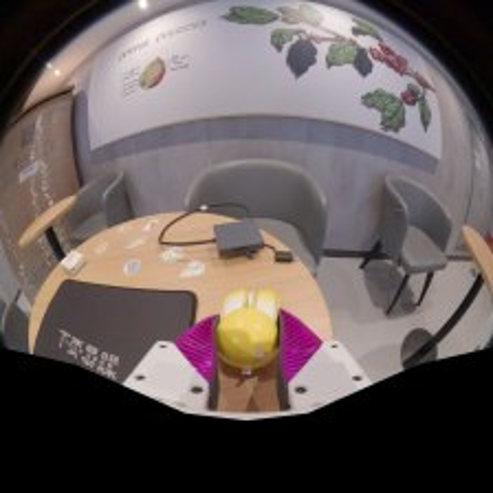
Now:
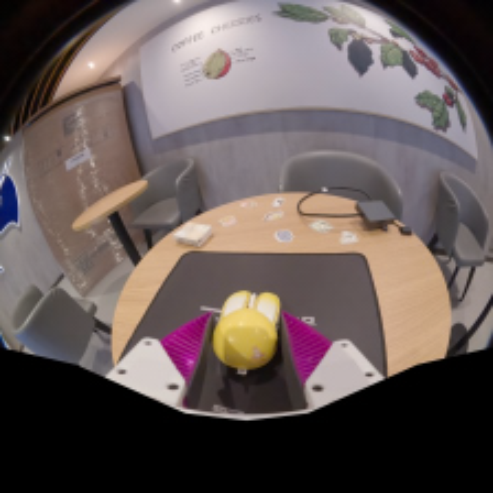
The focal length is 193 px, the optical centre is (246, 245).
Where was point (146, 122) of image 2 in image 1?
[87, 133]
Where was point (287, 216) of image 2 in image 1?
[147, 243]
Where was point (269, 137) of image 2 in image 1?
[193, 147]
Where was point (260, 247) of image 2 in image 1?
[108, 279]
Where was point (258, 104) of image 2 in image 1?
[185, 113]
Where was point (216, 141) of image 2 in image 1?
[144, 153]
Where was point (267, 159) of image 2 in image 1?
[191, 170]
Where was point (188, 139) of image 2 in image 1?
[120, 151]
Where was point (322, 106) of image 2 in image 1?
[249, 112]
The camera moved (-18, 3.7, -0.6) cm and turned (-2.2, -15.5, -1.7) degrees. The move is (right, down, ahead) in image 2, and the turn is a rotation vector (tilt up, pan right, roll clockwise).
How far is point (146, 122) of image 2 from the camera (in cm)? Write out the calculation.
In image 1: (87, 133)
Lens distortion: too large to triangulate
Estimated depth ~ 138.8 cm
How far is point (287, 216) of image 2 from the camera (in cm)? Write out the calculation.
In image 1: (147, 243)
Lens distortion: too large to triangulate
Estimated depth ~ 39.2 cm
